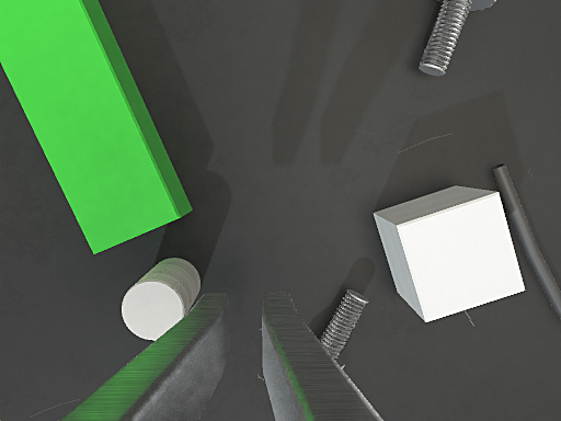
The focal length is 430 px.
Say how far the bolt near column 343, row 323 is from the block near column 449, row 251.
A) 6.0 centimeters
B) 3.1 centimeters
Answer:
A
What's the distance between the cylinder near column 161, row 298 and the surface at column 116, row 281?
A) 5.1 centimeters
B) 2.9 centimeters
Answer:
A
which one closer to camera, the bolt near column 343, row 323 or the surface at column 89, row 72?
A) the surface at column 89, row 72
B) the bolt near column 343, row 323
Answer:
A
